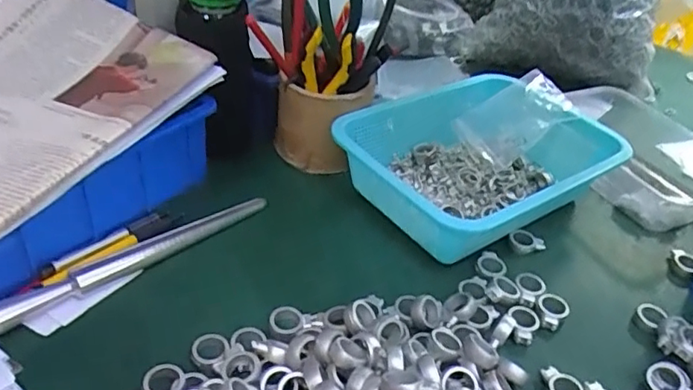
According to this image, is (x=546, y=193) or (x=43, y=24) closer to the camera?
(x=546, y=193)

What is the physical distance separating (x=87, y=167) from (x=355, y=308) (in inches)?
8.70

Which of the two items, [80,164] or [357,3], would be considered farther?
[357,3]

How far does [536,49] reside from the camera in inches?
30.50

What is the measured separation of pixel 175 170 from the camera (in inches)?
22.31

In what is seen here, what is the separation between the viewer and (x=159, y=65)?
514 mm

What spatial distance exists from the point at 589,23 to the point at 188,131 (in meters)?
0.532

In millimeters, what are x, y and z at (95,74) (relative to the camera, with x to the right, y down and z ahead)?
(-222, -107, 500)

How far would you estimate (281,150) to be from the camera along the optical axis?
0.599 m

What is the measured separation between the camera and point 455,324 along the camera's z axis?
17.44 inches

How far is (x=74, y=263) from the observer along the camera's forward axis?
0.449 m

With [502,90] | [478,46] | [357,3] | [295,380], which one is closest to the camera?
[295,380]

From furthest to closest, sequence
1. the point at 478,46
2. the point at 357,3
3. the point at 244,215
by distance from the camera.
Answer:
1. the point at 478,46
2. the point at 244,215
3. the point at 357,3

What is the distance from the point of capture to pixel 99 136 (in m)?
0.425

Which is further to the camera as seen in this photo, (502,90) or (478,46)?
(478,46)

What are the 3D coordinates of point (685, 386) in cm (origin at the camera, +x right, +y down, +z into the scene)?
(24.5, 13.8, 40.8)

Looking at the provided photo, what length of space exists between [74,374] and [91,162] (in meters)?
0.149

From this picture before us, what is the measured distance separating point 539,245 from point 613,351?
11.4cm

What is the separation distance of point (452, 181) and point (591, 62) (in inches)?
13.35

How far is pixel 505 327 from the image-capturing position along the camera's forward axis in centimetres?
43.3

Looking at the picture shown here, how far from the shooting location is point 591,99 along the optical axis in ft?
2.381

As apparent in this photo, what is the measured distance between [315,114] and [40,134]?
0.245m

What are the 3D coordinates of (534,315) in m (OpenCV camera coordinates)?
(0.153, 0.099, 0.461)
